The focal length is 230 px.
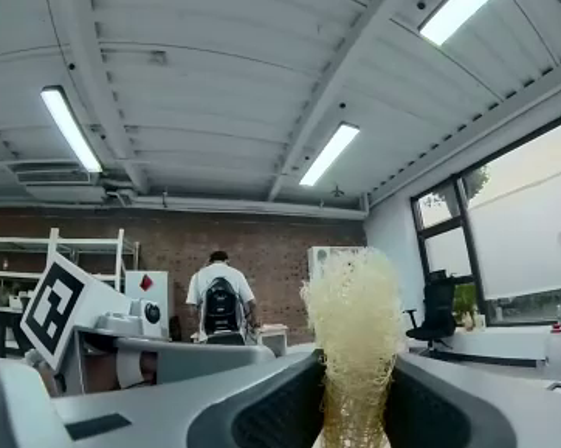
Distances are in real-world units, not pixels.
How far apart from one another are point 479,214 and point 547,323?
1671 millimetres

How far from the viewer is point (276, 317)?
3666 mm

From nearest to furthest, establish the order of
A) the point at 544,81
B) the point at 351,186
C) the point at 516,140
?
the point at 544,81, the point at 516,140, the point at 351,186

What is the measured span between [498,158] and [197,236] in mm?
4526

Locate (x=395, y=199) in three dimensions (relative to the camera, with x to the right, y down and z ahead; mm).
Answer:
(2020, -468, 3789)

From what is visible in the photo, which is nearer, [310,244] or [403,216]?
[403,216]

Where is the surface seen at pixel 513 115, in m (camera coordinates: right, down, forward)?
(2.487, -1.320, 1.643)

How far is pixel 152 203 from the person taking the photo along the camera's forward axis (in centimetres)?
351.6

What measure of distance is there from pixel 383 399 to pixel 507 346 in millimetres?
3011

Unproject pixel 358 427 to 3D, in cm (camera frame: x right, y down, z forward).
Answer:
(2.6, 8.4, 7.3)

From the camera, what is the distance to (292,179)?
355.0 cm

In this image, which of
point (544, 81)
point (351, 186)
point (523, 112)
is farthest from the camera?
point (351, 186)

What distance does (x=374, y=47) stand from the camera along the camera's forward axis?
5.235 feet

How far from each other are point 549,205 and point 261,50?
3.311 meters

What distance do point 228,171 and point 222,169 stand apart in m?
0.091

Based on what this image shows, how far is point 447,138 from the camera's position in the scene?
2.571 meters

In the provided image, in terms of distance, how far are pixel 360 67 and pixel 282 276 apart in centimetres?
317.2

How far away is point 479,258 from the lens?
7.684ft

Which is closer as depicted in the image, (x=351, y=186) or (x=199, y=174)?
(x=199, y=174)

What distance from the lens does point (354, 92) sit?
6.858 ft

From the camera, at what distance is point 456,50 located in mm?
1401

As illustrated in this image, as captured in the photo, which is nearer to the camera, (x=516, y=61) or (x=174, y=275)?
(x=516, y=61)

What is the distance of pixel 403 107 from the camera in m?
2.189
